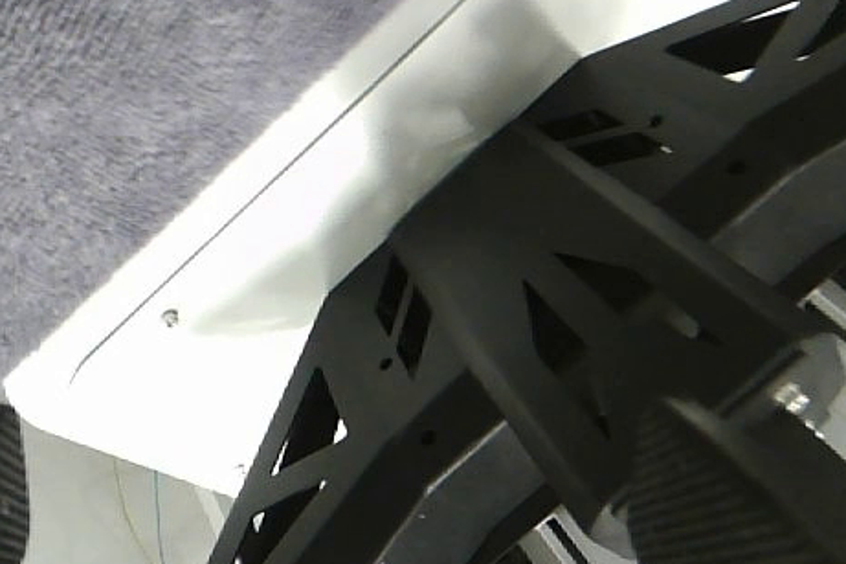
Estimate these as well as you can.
Is my end effector aligned on the towel at x=24, y=67 inside 40 mm?
Answer:
Nope.
how far away is the towel at x=24, y=67 from the camera in this shot
Answer in mm.
Answer:
About 136 mm.
